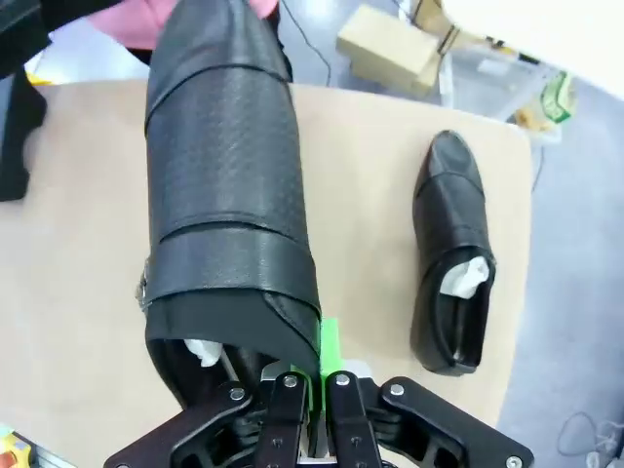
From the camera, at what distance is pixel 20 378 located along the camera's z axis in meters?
0.393

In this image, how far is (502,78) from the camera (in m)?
1.285

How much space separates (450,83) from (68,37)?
2062 millimetres

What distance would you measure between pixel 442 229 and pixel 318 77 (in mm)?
1280

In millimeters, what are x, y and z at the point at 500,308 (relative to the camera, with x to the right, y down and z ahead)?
(233, 82, 390)

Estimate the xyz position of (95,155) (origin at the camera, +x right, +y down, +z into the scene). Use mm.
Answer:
(-305, -122, 423)

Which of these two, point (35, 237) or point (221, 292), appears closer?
point (221, 292)

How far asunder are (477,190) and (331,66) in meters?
1.264

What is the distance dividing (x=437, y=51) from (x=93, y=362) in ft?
4.655

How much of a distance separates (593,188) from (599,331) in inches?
26.84

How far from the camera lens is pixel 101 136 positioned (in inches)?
16.78

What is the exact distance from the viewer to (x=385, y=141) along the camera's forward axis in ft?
1.359

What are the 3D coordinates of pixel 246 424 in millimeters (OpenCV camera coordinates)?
(-19, 53, 92)

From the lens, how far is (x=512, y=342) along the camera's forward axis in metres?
0.385

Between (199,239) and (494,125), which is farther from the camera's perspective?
(494,125)

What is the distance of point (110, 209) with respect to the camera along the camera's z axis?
0.415m

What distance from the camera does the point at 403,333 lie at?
15.41 inches

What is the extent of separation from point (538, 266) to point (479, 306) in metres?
1.223

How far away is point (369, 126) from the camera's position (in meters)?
0.416

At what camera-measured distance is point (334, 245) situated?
404 mm

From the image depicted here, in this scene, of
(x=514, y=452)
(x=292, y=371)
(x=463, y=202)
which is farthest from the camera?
(x=463, y=202)

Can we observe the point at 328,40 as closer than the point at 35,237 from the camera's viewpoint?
No

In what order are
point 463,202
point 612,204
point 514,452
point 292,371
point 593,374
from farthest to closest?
1. point 612,204
2. point 593,374
3. point 463,202
4. point 292,371
5. point 514,452
